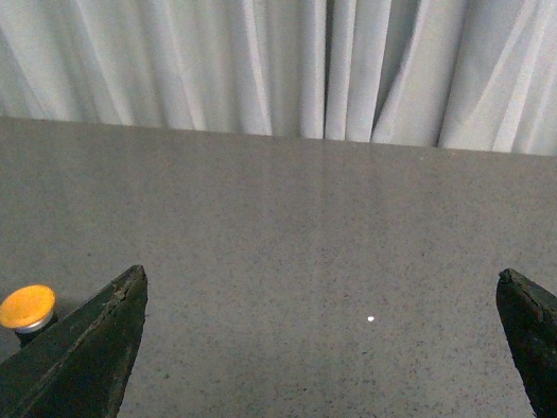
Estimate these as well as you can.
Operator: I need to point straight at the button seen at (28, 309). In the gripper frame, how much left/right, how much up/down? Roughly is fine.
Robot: The gripper should go 20 cm to the left and 16 cm down.
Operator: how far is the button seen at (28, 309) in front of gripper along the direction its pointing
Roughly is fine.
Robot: Roughly 14 cm ahead of the tips.
